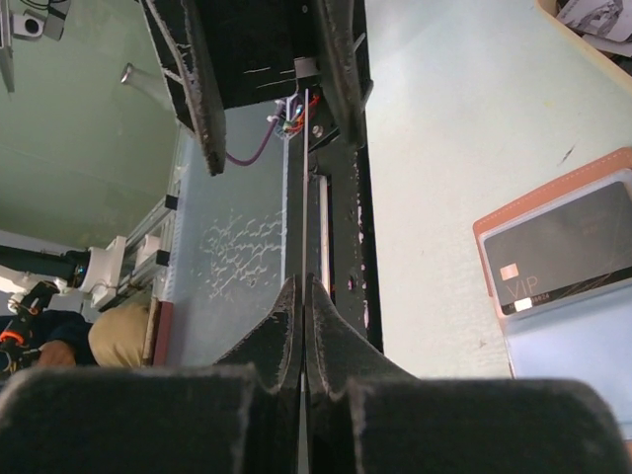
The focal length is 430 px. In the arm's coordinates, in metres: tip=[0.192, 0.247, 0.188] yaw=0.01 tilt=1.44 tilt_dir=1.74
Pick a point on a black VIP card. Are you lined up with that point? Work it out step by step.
Black VIP card: at (580, 247)
Where the gripper would land if it went straight down: (530, 350)
Gap right in the image ≈ 0.041 m
Gap up in the image ≈ 0.050 m
Image right, in the arm's axes = (cos(yaw), sin(yaw)) = (cos(0.01), sin(0.01)) = (1.000, 0.010)
Image up, in the arm's axes = (-sin(yaw), cos(yaw)) = (-0.010, 1.000)
Move = gap right × image right + gap up × image up = 0.041 × (1.000, 0.010) + 0.050 × (-0.010, 1.000) = (0.041, 0.050) m
Goal = tip + move = (0.192, 0.247) + (0.041, 0.050) = (0.233, 0.297) m
Distance to move = √(0.041² + 0.050²) = 0.065 m
Lined up (within 0.02 m)? 0.065 ≥ 0.02, so no
